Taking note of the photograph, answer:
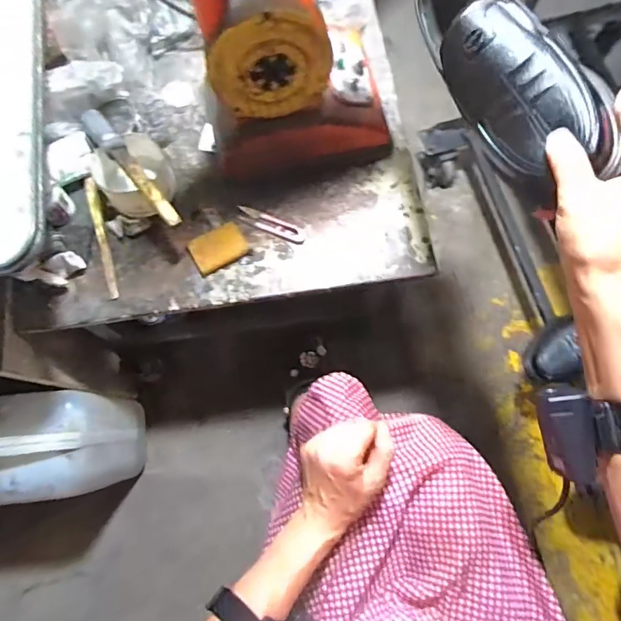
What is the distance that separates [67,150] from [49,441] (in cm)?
40.2

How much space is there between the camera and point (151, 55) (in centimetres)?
65.4

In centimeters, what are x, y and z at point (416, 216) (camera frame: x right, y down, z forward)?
(14.7, -12.9, 60.6)

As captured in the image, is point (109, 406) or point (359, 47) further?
point (109, 406)

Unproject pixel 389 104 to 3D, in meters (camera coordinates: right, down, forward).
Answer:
(0.117, -0.304, 0.649)

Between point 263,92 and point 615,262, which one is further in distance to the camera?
point 263,92

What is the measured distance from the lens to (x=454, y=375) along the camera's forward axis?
95.4 centimetres

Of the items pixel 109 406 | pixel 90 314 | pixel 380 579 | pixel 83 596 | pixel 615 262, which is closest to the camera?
pixel 615 262

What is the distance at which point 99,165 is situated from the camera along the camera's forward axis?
570 mm

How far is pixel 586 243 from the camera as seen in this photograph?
12.08 inches

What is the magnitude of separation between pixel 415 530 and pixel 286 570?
142 mm

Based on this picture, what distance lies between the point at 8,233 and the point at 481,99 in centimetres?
55.5

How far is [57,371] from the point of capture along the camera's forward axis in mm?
630

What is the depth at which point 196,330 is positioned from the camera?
881 mm

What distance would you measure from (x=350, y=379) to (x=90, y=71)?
0.501 metres

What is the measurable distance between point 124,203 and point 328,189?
0.275 m

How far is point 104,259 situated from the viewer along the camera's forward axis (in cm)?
57.2

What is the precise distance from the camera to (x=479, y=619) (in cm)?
41.5

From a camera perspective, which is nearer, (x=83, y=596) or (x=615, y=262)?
(x=615, y=262)

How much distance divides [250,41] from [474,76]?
217 millimetres

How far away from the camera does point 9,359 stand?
54.5 cm

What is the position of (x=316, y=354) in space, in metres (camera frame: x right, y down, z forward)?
(0.012, 0.086, 0.861)

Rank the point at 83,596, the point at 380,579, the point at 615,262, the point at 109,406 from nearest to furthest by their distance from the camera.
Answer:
the point at 615,262 < the point at 380,579 < the point at 109,406 < the point at 83,596
